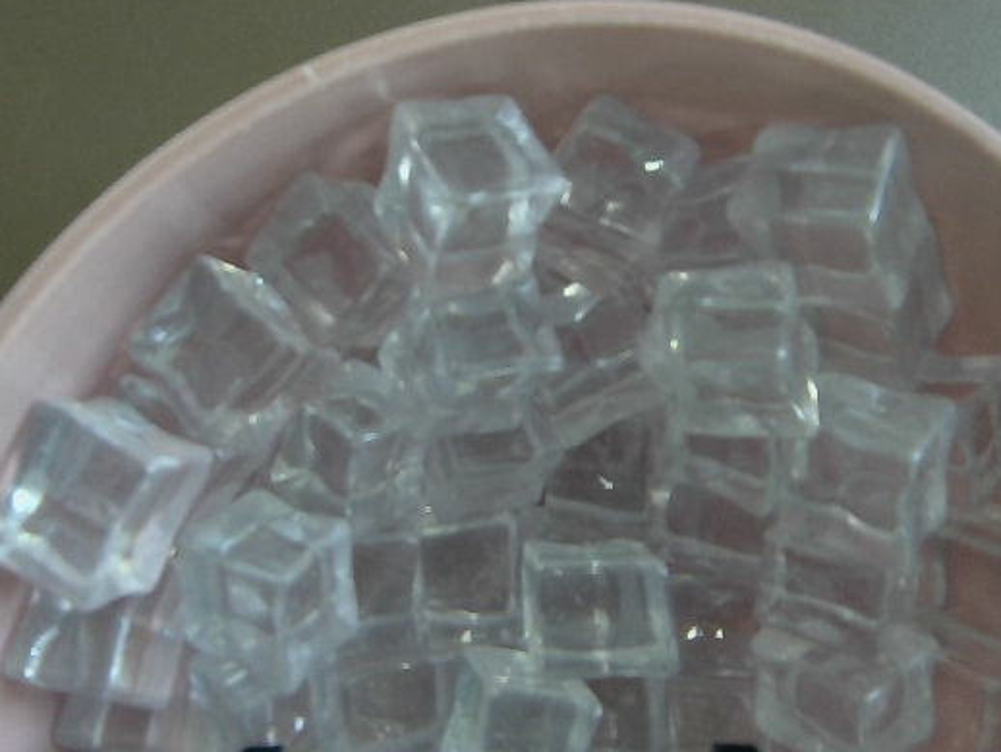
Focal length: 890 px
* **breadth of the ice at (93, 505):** 0.025 m
